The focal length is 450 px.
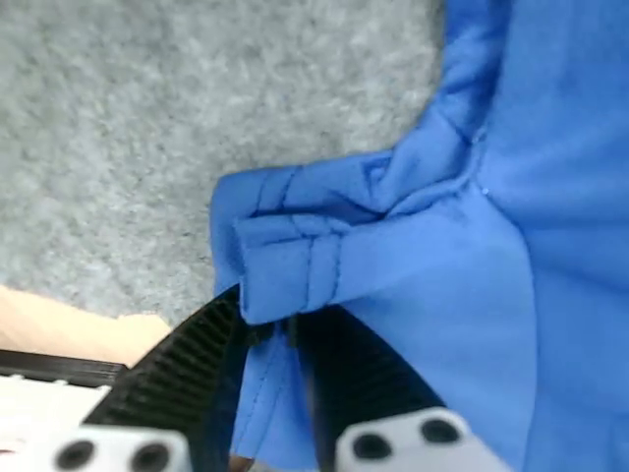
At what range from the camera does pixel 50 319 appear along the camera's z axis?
0.136 m

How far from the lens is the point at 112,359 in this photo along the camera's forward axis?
0.144 m

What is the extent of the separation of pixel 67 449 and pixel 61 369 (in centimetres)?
8.5

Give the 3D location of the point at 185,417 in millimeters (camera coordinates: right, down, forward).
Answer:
(-23, 34, 83)

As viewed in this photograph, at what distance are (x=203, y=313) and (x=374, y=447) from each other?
52mm

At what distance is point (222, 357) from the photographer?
0.098m

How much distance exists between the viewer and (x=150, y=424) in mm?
80

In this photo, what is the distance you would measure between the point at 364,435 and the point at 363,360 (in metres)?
0.023

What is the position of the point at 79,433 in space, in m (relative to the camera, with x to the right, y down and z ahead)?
(-0.038, 0.034, 0.075)

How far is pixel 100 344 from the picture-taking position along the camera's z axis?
0.141 meters

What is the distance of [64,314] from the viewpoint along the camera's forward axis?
0.134 metres

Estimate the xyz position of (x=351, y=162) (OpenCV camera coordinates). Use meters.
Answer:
(0.010, -0.016, 0.106)

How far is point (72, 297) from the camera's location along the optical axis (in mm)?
127

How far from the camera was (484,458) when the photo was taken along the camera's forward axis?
74 millimetres

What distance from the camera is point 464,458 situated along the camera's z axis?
0.239ft
